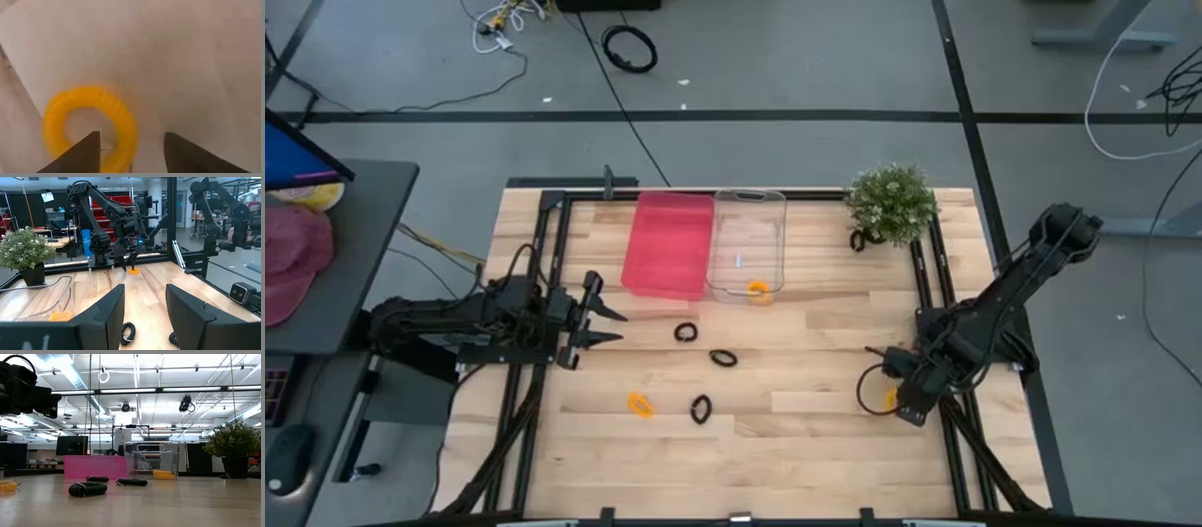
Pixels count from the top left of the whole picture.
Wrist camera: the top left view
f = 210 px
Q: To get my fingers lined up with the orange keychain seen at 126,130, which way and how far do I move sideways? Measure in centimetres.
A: Left 0.5 centimetres.
